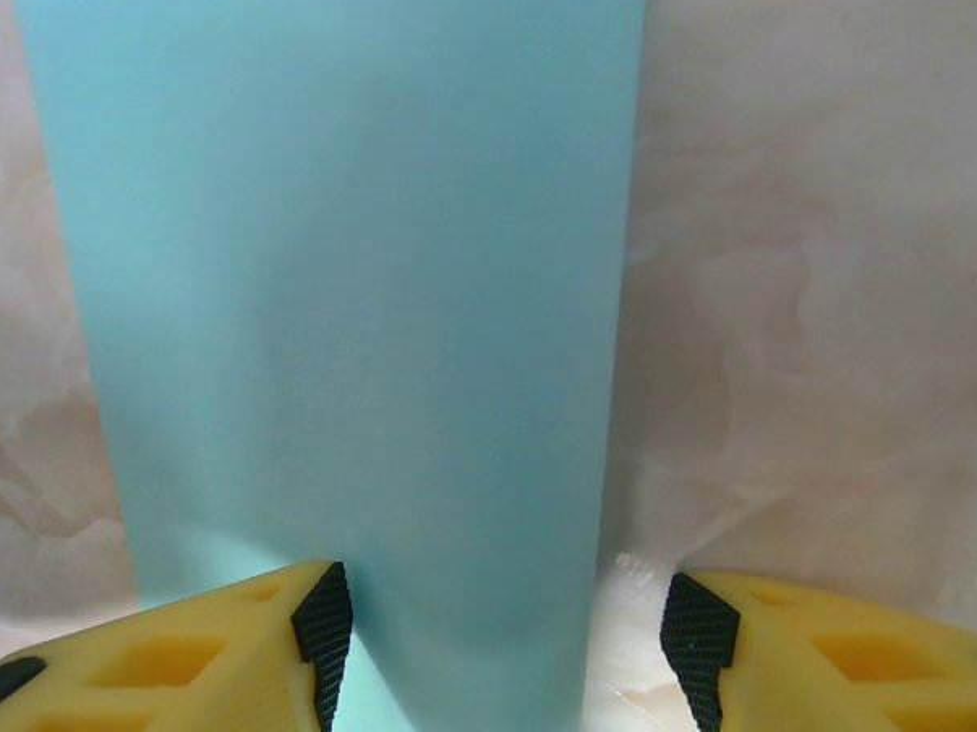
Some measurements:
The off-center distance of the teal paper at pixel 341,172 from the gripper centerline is 2.4cm to the left.
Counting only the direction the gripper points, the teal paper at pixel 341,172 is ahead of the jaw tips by 1.7cm.
